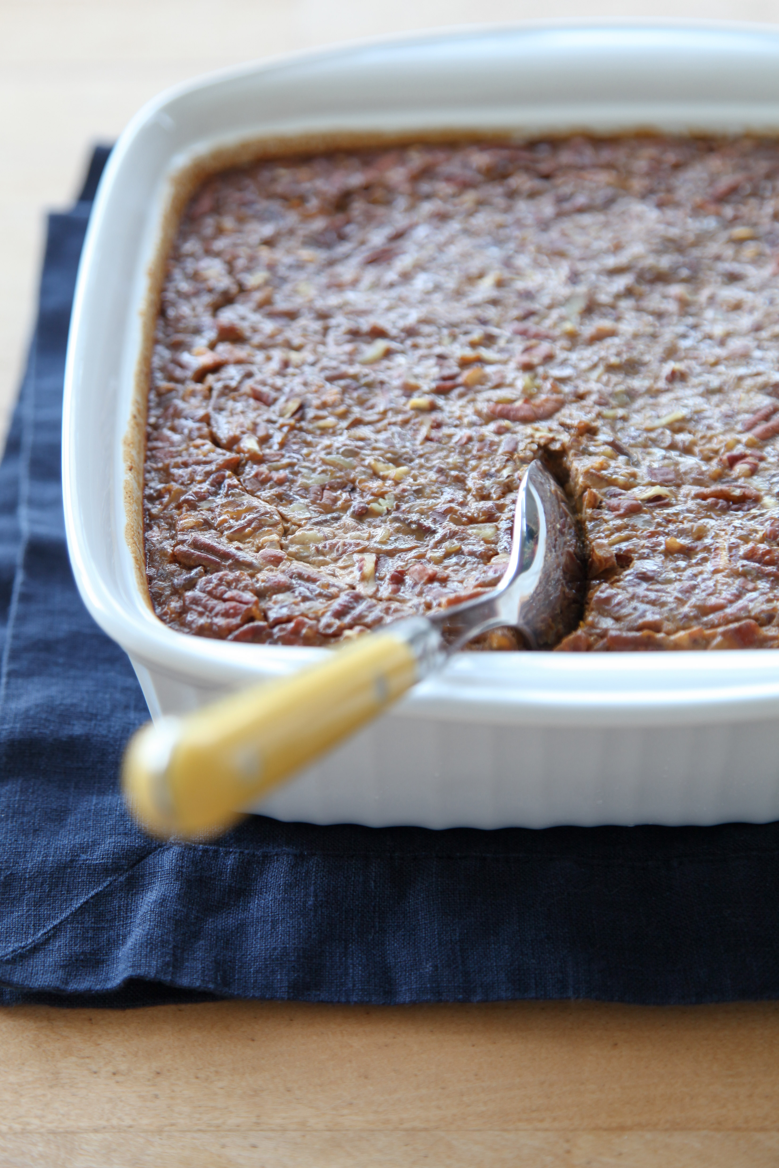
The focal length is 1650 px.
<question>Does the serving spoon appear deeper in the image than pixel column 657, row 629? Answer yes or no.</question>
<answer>no</answer>
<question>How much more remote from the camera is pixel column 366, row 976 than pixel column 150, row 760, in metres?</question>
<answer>about 0.14 meters</answer>
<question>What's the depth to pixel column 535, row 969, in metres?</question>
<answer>about 0.59 meters</answer>
